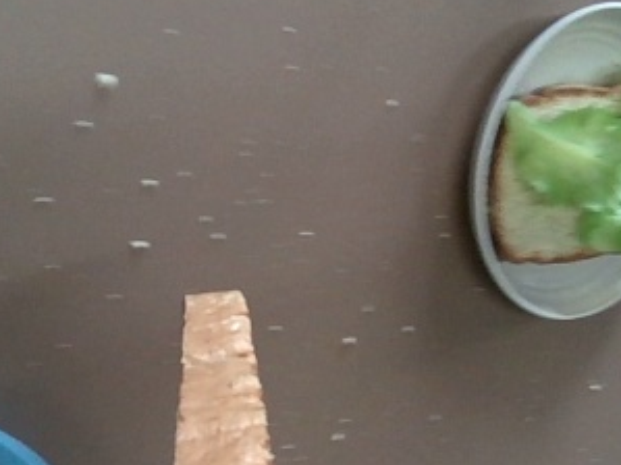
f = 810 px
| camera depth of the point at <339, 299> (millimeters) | 476 |
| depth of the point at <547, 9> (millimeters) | 513 |
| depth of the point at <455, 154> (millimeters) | 499 |
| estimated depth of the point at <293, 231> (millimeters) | 450 |
